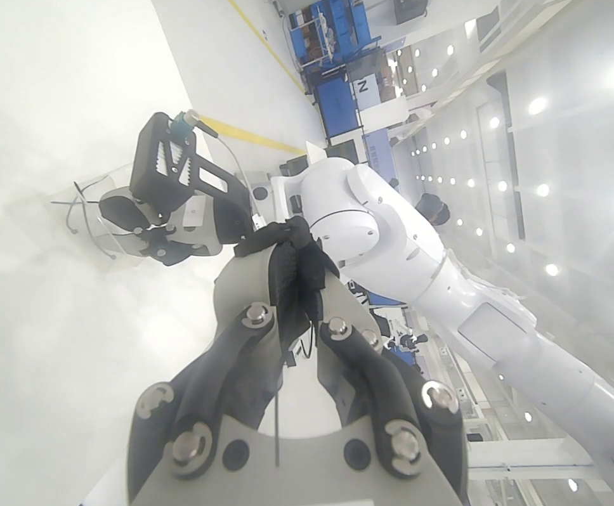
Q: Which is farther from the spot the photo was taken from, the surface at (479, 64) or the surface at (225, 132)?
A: The surface at (479, 64).
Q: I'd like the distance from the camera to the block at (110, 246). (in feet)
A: 1.0 feet.
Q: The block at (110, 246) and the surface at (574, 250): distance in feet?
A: 18.6 feet.
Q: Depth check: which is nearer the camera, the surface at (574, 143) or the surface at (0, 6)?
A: The surface at (0, 6).
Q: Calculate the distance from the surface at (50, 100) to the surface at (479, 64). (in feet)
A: 20.8 feet.
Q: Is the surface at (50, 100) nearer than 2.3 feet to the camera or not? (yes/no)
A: Yes.
